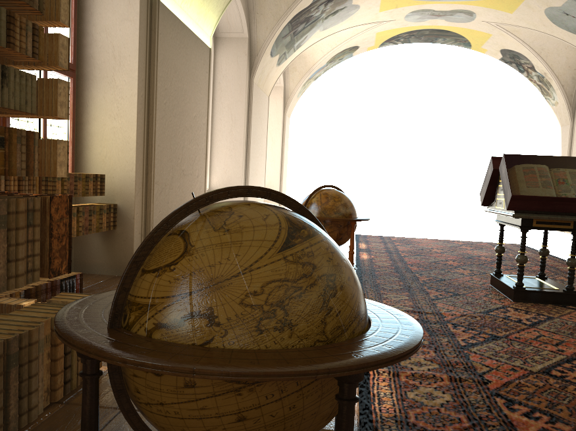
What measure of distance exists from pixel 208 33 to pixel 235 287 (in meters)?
10.4

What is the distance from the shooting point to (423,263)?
11138mm

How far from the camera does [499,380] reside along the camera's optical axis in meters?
4.44

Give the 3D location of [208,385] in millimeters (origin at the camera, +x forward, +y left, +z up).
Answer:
(1663, 230, -491)

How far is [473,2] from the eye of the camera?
19064 millimetres

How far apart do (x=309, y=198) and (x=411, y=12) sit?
14.1 metres

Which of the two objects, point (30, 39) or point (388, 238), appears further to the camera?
point (388, 238)

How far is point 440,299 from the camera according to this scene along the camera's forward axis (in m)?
7.59

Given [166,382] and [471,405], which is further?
[471,405]

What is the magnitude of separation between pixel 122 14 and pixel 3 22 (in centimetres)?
493

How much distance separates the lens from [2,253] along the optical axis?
3514mm

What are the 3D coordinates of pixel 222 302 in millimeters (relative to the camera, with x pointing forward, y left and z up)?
(1675, 190, -252)

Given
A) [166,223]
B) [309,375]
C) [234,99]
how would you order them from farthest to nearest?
[234,99], [166,223], [309,375]

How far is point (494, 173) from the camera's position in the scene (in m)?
8.52

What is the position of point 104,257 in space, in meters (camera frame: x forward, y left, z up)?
(8.27, 2.62, -0.60)

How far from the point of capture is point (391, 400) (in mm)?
3910

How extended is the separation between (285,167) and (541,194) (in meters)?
18.0

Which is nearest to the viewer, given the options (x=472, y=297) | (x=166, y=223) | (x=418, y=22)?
(x=166, y=223)

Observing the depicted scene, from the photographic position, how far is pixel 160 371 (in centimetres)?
149

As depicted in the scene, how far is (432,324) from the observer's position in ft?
20.3

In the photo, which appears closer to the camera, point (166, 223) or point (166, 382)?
point (166, 382)

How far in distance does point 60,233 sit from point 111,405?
4.28 feet

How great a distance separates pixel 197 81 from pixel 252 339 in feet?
31.5
